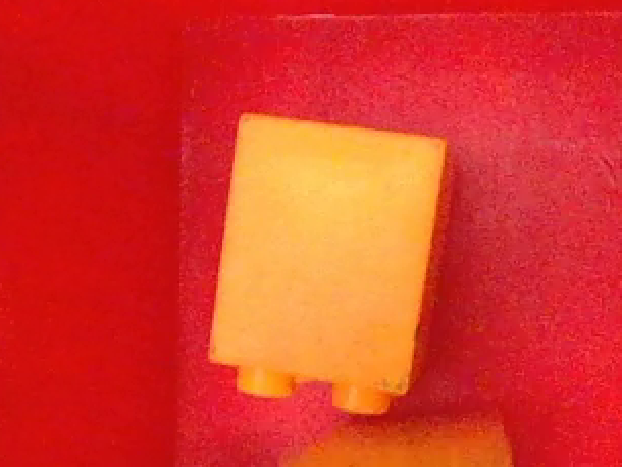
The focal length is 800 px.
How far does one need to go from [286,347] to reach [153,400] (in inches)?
1.56

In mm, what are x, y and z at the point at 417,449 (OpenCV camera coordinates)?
(17, 35, 126)

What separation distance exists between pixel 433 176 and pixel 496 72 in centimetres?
3.8

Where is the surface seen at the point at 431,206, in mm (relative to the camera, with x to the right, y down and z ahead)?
(18, -4, 119)

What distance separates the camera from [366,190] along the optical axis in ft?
0.396

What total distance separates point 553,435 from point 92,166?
9.2cm

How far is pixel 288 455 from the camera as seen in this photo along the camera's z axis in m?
0.153

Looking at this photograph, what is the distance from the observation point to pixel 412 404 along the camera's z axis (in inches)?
5.82

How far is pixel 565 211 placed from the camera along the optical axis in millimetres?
142

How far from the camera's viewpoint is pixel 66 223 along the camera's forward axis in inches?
4.78

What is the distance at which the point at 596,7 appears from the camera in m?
0.140

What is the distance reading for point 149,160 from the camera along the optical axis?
14.7 cm

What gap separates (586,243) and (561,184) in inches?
0.45

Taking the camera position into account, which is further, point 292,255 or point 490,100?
point 490,100

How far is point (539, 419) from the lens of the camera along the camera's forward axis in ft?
0.466

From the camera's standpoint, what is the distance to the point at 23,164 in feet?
0.365

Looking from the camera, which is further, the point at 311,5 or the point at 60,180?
the point at 311,5

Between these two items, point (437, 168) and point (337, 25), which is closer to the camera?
point (437, 168)

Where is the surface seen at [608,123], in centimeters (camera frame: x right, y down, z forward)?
(5.3, -1.9, 14.1)

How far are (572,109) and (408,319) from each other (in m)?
0.053

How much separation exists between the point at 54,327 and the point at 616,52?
0.104 metres
